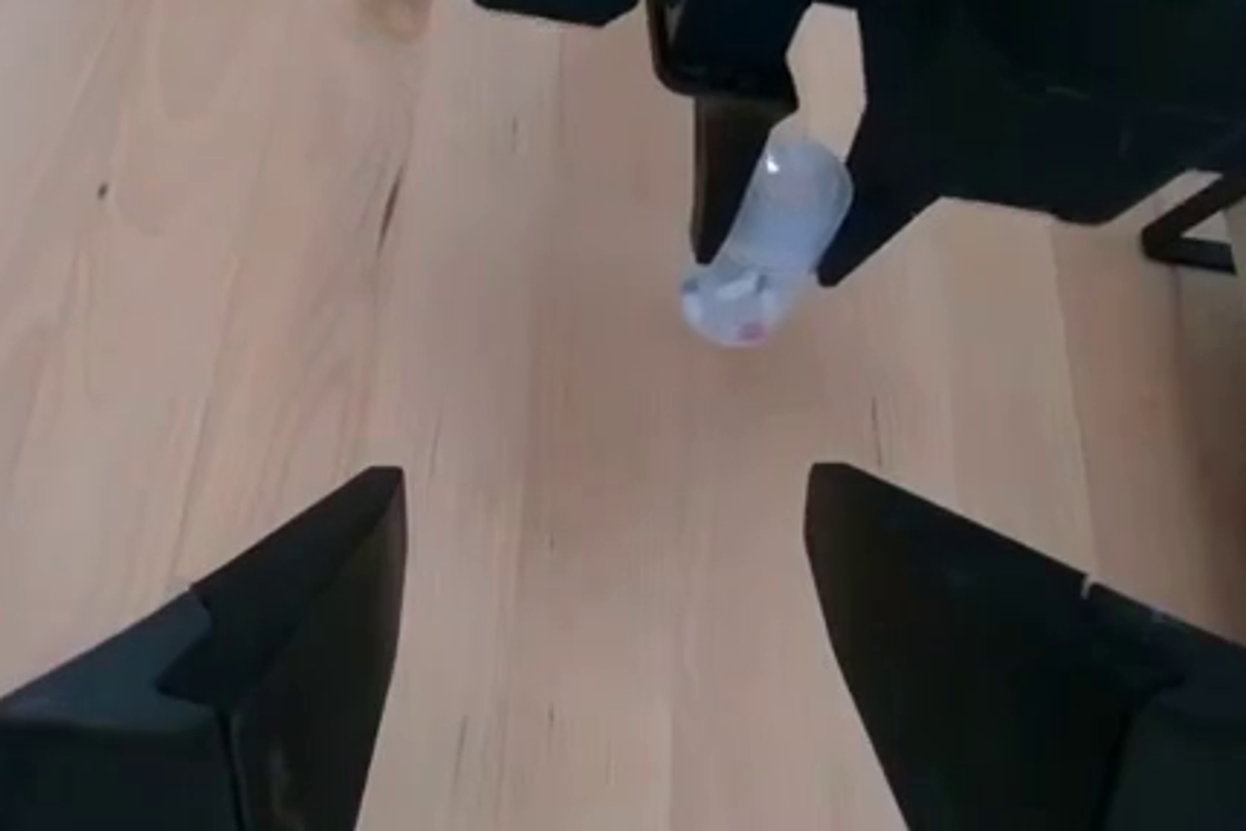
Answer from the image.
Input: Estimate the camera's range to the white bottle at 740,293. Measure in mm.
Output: 262
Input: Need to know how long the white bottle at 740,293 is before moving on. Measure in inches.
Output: 2.5
